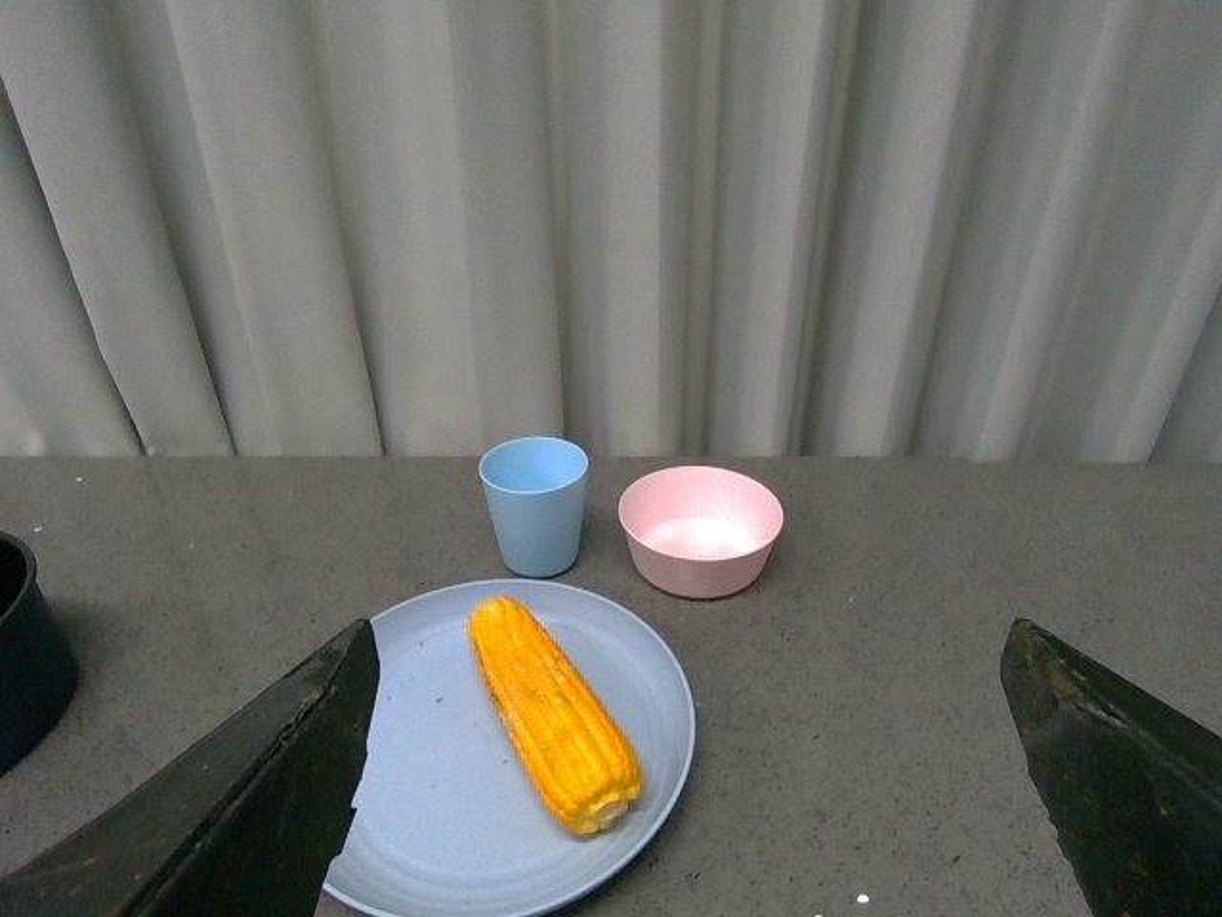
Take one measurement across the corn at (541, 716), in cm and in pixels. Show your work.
Actual size ~ 4.8 cm
Opposite edges: (510, 736), (590, 688)
Size in the image = sqrt((590 - 510)**2 + (736 - 688)**2) = 93 px
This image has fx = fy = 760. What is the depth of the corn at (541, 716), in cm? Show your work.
Distance from the camera = focal length * actual size / size in the image = 760 * 4.8 / 93 = 39.2 cm
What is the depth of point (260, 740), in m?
0.075
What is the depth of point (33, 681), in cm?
43.1
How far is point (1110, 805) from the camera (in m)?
0.080
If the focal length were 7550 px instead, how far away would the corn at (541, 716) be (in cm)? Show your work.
Distance from the camera = focal length * actual size / size in the image = 7550 * 4.8 / 93 = 389.7 cm
